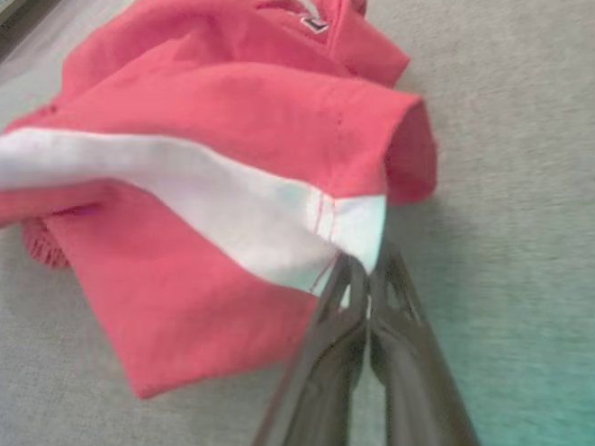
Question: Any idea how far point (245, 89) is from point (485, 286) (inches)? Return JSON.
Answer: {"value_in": 3}

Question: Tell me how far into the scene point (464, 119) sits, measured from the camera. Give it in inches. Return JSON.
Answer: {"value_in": 6}

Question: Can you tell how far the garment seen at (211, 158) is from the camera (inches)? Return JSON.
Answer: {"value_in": 4}

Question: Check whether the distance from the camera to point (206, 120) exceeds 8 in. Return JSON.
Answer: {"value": false}

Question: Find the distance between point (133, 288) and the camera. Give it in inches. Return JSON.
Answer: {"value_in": 5}

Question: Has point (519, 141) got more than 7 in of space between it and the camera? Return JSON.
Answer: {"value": false}

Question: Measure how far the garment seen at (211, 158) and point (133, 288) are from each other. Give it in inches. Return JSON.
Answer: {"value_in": 2}

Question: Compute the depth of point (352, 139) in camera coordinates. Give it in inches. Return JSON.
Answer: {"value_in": 4}

